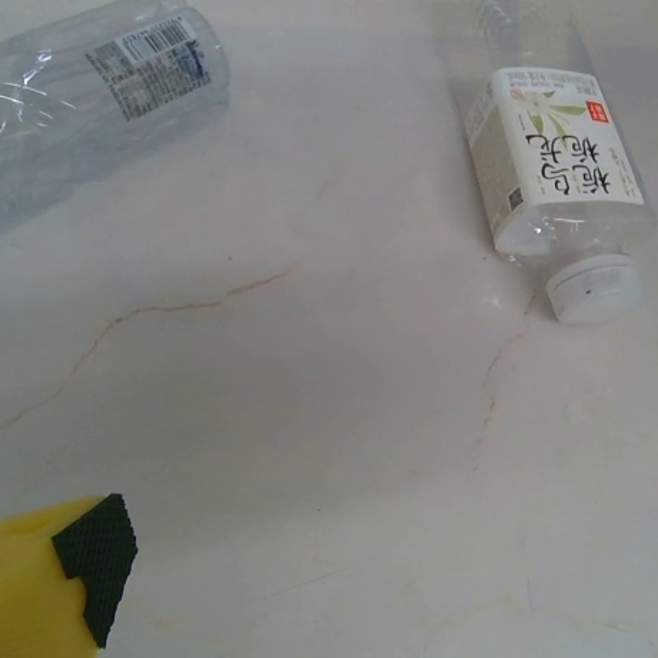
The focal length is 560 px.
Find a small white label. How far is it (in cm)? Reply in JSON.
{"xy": [160, 36], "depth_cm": 21.8}
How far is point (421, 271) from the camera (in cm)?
26.7
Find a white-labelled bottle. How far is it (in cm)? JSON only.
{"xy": [558, 178], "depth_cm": 25.2}
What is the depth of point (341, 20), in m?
0.33
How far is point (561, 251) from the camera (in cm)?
25.6
